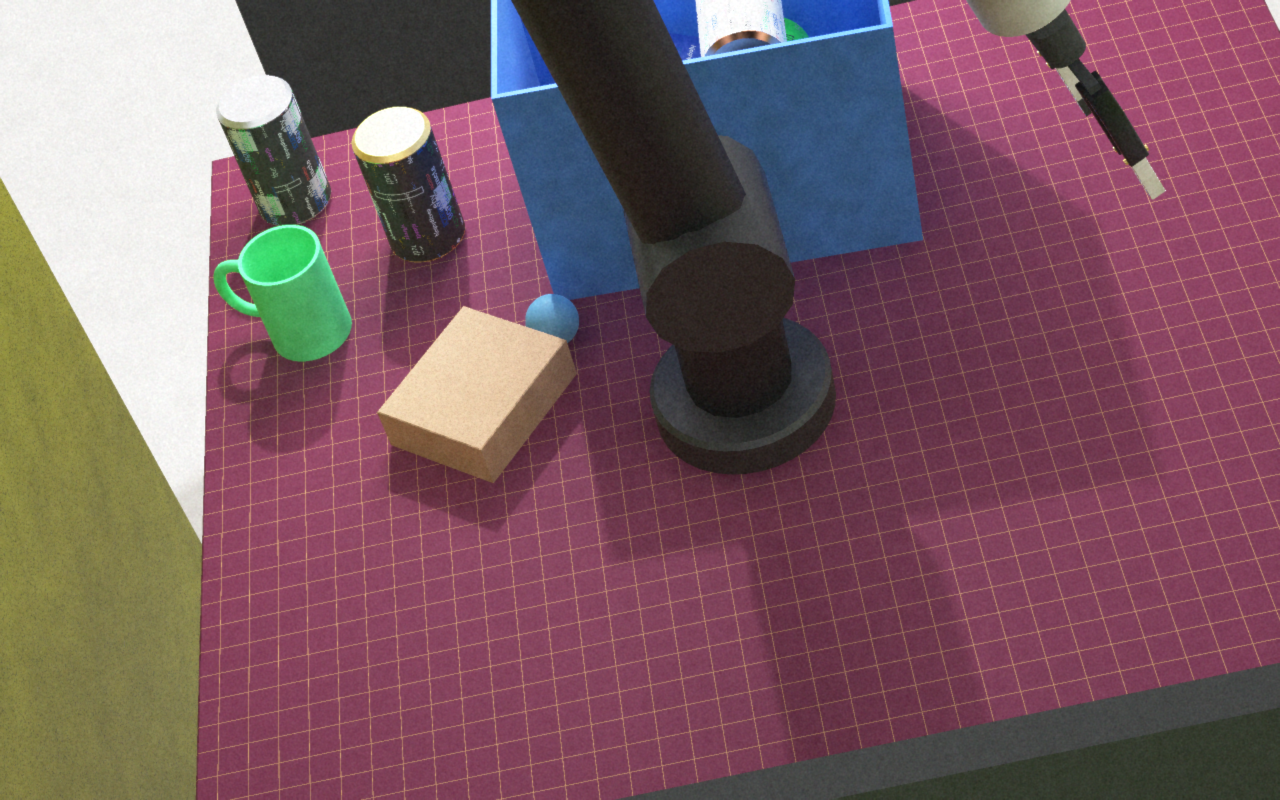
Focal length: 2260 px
I need the actual distance from the box at pixel (478, 393) to the spot at pixel (846, 88), not the on-screen one. (Unit: feet) Digits only.

1.2

Give the depth of the box at pixel (478, 393) relative to the camera. (Unit: feet) Digits only.

5.7

How far does the camera sit from the can at pixel (274, 150)? (Unit: feet) Digits only.

6.2

Camera distance of the mug at pixel (290, 292)? (Unit: feet) Digits only.

5.9

how far the spot at pixel (790, 217) from the mug at pixel (290, 292)
(Unit: feet) Digits only.

1.3

